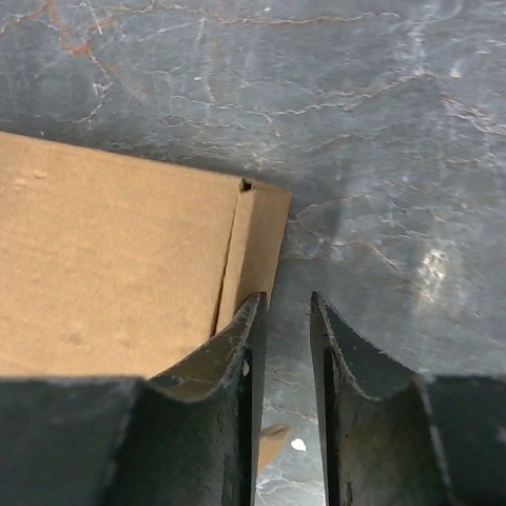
Does the hand's line of travel pass the box at (103, 263) at a distance of 4.5 centimeters or less?
1) No
2) Yes
1)
Along the approach axis only, how far from the fingertips to the box at (103, 263)?
0.9 centimeters.
